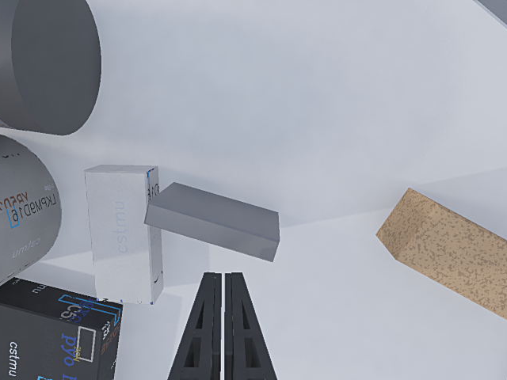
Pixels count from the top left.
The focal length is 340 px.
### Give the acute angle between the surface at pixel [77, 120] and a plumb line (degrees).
0°.

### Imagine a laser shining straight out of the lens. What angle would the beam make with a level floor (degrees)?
76°.

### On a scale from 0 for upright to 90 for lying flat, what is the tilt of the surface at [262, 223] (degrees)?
0°.

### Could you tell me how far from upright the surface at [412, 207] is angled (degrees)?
0°.

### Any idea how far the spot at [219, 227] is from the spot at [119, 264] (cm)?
6.1 centimetres.

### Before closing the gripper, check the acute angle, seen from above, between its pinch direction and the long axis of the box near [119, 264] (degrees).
90°.

